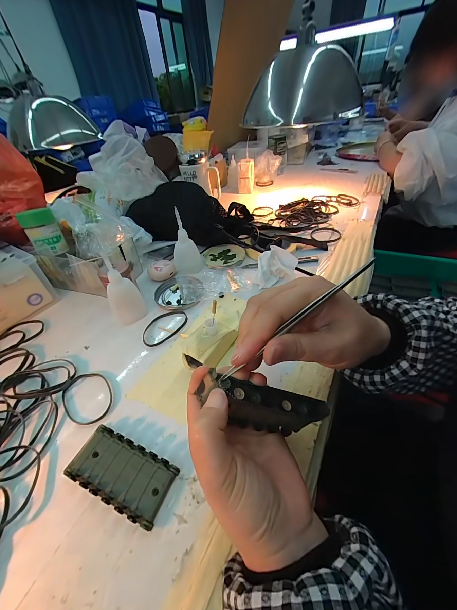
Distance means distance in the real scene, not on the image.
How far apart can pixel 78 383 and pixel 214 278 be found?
23.9 cm

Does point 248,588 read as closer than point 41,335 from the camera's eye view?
Yes

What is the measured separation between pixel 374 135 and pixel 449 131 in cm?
134.0

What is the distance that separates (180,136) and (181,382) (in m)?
0.855

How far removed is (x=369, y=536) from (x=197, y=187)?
55.7cm

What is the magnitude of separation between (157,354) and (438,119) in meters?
1.033

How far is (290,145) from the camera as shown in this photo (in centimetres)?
97.4

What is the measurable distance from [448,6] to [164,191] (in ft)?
4.479

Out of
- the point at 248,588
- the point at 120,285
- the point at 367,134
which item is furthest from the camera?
the point at 367,134

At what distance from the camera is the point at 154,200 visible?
474mm

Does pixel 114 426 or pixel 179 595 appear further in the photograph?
pixel 114 426

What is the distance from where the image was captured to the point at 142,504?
0.181m

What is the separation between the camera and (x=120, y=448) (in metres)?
0.209

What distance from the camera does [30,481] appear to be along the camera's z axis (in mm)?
206

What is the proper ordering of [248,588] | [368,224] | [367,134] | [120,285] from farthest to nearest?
[367,134] > [368,224] > [120,285] > [248,588]

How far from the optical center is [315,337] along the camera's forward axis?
0.530 feet

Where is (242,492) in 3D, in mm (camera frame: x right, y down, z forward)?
(8, 105, 131)

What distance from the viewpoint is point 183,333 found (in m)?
0.320

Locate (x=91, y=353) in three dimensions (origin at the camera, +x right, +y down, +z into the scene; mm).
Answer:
(-182, 65, 310)

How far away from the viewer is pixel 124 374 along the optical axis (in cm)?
28.2

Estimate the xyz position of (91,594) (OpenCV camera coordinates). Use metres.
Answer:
(-0.092, 0.194, 0.157)

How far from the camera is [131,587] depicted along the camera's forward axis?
158mm

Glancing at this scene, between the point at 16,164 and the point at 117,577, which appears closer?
the point at 117,577
